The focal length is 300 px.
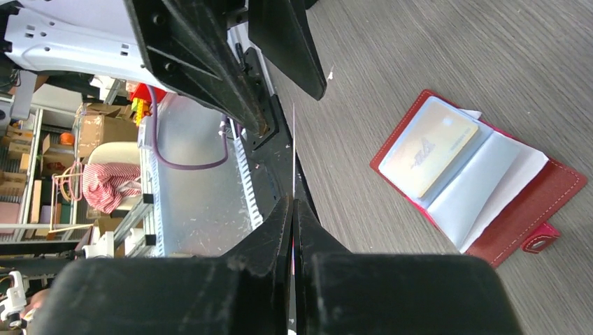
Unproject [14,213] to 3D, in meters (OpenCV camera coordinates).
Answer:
(-2.968, 0.466, 3.131)

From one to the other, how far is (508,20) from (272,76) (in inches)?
13.56

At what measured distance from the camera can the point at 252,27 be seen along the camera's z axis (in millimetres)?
205

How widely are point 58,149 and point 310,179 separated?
13.551 ft

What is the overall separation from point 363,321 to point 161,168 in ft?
2.834

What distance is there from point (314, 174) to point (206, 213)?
29.2cm

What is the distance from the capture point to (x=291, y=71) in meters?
0.200

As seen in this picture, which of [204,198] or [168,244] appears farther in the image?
[168,244]

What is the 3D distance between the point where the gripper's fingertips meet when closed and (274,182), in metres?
0.327

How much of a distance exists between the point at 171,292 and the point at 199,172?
2.144 ft

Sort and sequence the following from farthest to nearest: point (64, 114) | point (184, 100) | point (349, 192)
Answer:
1. point (64, 114)
2. point (184, 100)
3. point (349, 192)

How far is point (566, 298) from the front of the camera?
22.4cm

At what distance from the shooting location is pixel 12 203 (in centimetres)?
314.0

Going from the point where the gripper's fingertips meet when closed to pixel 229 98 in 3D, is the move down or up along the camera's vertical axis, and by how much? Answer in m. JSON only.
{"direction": "up", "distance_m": 0.057}

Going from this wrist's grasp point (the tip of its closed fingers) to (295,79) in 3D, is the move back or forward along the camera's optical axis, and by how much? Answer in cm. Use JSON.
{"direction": "forward", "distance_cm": 5.2}

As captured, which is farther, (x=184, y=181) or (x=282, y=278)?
(x=184, y=181)

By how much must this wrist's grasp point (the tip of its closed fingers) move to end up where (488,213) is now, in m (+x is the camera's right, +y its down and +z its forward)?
(0.149, 0.018, 0.080)

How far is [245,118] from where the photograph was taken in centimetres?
17.1

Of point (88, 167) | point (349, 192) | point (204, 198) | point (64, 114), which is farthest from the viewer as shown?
point (64, 114)

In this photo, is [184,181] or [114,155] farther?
[114,155]

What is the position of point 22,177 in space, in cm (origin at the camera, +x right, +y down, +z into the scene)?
(-297.0, 9.6, 321.8)

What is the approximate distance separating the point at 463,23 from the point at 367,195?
206 millimetres

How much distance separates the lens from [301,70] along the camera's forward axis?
192 mm

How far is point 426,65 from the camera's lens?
327 mm

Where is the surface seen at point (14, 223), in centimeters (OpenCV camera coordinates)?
(-293.4, 56.9, 309.6)

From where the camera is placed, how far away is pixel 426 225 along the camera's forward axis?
305 millimetres

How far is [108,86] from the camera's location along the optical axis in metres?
1.267
